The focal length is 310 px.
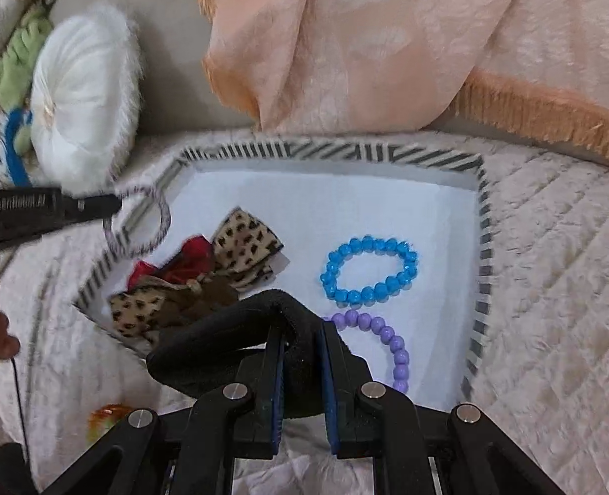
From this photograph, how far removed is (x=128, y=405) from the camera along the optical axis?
19.8 cm

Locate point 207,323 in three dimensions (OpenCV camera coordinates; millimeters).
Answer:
(-39, 31, 117)

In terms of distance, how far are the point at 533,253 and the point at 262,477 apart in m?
0.245

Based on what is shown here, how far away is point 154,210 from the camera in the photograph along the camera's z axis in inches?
12.62

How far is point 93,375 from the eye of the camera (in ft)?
0.733

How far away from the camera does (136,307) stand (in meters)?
0.201

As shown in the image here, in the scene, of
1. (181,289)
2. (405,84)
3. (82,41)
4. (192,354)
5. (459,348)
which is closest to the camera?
(192,354)

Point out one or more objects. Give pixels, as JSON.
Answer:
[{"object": "green plush toy", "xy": [16, 65]}]

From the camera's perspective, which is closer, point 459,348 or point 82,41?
point 459,348

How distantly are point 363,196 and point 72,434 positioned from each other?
0.353 m

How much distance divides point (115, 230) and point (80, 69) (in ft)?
0.919

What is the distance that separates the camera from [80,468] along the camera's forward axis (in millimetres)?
39

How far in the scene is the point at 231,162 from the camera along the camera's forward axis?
335mm

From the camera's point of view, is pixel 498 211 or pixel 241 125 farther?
pixel 241 125

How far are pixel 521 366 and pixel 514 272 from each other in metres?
0.070

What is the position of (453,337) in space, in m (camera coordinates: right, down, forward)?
(0.094, 0.056, 0.172)

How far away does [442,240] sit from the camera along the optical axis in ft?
0.715

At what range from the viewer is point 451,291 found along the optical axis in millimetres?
192
